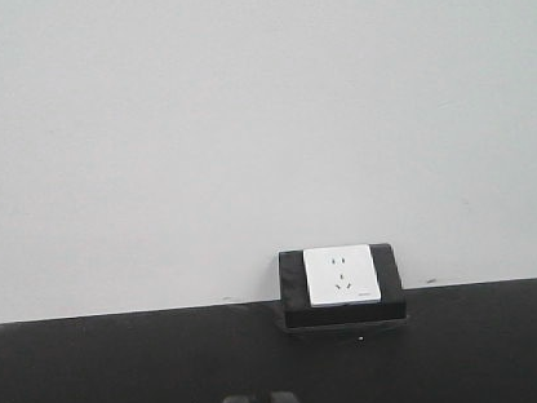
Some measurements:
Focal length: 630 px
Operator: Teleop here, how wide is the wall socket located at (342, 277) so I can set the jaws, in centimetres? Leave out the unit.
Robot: 8.5
